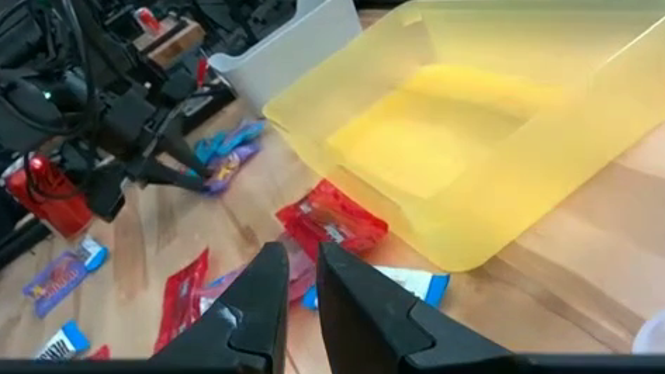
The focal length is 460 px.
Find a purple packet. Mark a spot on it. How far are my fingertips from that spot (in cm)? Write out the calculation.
Where the fingertips would meet: at (313, 268), depth ≈ 10.9 cm
Purple packet: at (65, 273), depth ≈ 54.6 cm
Forward = object depth − fingertip depth = 54.6 − 10.9 = 43.7 cm
Right of the fingertips ≈ -25.4 cm
Down from the fingertips ≈ 8.1 cm
Distance = √(forward² + right² + down²) = √(43.7² + (-25.4)² + 8.1²) = 51.2 cm
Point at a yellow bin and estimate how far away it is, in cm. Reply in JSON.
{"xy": [487, 97], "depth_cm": 37.0}
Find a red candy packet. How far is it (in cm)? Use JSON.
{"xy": [324, 218], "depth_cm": 34.3}
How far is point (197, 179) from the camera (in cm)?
51.8
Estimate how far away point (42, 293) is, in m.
0.543
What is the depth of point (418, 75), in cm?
46.1
